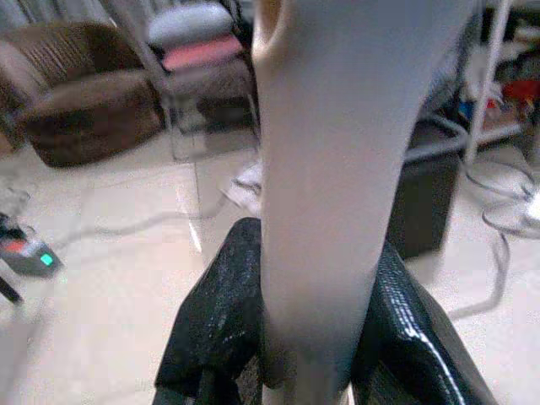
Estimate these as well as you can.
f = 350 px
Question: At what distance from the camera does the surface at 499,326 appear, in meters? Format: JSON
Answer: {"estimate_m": 0.765}

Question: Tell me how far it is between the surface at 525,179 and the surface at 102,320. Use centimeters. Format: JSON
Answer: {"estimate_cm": 136.0}

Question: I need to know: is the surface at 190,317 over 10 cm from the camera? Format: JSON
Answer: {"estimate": false}

